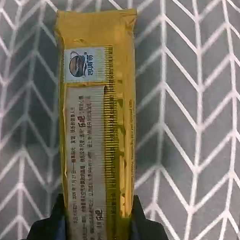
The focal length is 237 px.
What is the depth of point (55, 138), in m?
0.17
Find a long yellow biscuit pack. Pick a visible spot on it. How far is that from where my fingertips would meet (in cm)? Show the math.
Where the fingertips would meet: at (98, 209), depth ≈ 12.9 cm
Long yellow biscuit pack: at (100, 133), depth ≈ 10.6 cm
Ahead = object depth - fingertip depth = 10.6 - 12.9 = -2.3 cm
Right of the fingertips ≈ 0.0 cm
Down from the fingertips ≈ -4.1 cm
Distance = √(ahead² + right² + down²) = √((-2.3)² + 0.0² + (-4.1)²) = 4.7 cm
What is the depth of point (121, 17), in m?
0.11
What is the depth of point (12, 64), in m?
0.19
